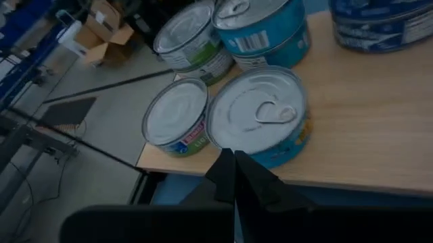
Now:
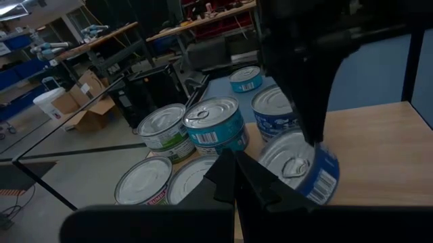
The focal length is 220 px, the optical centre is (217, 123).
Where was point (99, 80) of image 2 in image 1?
[111, 5]
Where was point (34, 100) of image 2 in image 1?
[58, 39]
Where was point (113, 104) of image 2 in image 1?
[132, 31]
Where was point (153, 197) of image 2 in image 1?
[190, 132]
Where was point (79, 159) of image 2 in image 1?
[115, 92]
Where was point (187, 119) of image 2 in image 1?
[219, 19]
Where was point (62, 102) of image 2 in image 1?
[83, 36]
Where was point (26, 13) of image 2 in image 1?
out of view
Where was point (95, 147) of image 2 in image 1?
[126, 79]
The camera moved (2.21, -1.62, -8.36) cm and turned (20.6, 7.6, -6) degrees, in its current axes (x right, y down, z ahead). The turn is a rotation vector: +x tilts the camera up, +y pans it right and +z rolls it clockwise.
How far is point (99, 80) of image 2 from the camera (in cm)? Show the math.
Same point in image 1: (111, 5)
Lens distortion: small
Without the rotation = (111, 5) rotated by (-20.6, -7.6, 6) degrees = (97, 78)
Disparity in x = 97 - 99 = -2 px, too small to triangulate
Depth by eye ~ 321.7 cm
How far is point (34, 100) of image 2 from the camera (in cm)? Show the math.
Same point in image 1: (58, 39)
Lens distortion: small
Without the rotation = (58, 39) rotated by (-20.6, -7.6, 6) degrees = (31, 100)
Disparity in x = 31 - 34 = -3 px, too small to triangulate
Depth by eye ~ 309.0 cm
